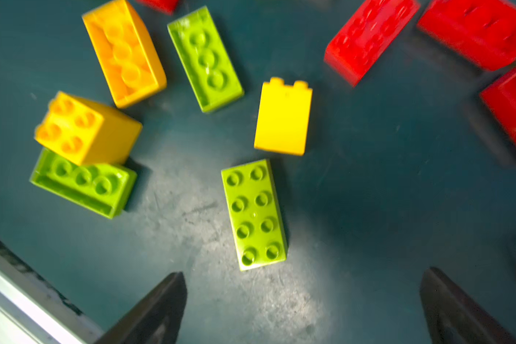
Sweeping a ruler's edge bottom-to-top across the picture, which object does it meet first, the eight-stud green brick at (253, 213) or the yellow brick at (282, 116)? The eight-stud green brick
Compared with the eight-stud green brick at (253, 213), does the yellow brick at (282, 116) have more room between it and the photo's top edge? No
